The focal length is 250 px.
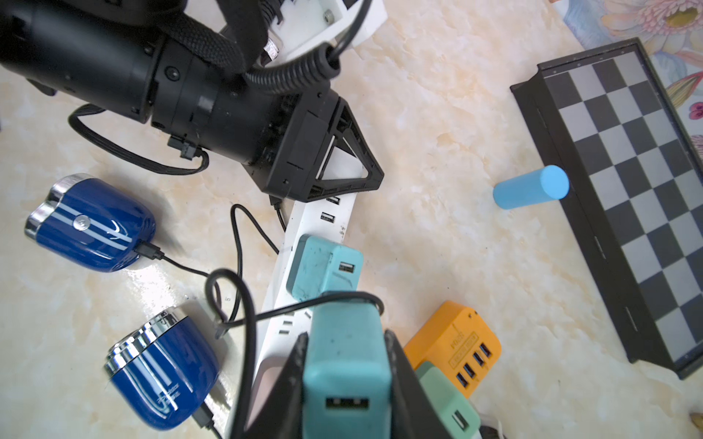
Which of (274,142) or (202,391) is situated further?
(202,391)

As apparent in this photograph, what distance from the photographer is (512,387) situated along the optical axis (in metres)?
0.244

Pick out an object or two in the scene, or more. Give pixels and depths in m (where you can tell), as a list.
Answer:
- teal USB adapter (347, 365): 0.069 m
- green adapter (449, 403): 0.155 m
- black cable (249, 327)
- shavers (90, 223): 0.178 m
- orange USB hub (452, 342): 0.210 m

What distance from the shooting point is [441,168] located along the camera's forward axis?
0.272 m

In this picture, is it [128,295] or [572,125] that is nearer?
[128,295]

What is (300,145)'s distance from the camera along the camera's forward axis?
0.458 feet

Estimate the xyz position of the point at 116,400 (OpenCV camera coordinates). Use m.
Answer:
(-0.174, 0.137, 0.189)

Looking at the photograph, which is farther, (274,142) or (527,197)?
(527,197)

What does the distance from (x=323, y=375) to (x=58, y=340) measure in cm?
25.1

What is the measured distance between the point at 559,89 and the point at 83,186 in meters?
0.455

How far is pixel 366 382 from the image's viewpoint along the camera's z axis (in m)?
0.068

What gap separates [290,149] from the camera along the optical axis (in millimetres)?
137

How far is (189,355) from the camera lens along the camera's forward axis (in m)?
0.179

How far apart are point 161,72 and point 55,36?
33 mm

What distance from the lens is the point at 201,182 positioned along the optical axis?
226 mm

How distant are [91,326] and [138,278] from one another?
4.5 cm

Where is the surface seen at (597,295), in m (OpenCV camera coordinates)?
(0.289, 0.090, 0.279)

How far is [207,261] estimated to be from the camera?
0.709 ft
